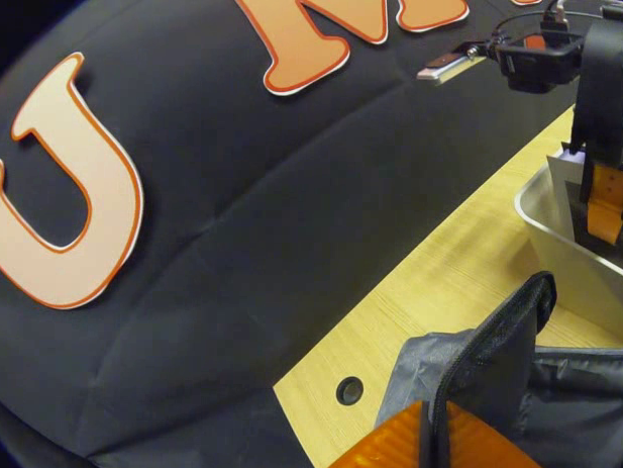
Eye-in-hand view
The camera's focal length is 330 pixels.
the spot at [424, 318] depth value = 48.6 cm
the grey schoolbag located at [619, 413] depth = 16.6 cm
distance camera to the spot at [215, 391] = 53.0 cm
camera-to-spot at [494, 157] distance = 58.2 cm
